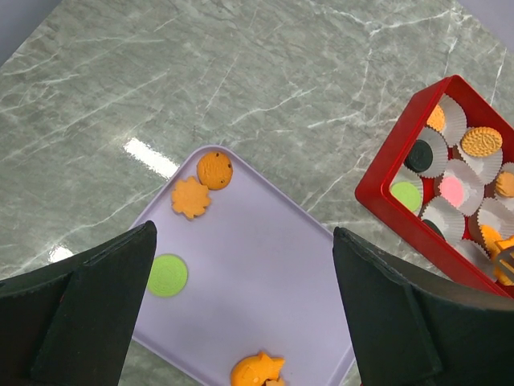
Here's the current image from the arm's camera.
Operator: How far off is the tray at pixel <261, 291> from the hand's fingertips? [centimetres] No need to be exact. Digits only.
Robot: 24
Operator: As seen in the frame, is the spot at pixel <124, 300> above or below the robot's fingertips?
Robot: below
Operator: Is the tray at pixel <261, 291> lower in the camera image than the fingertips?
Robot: yes
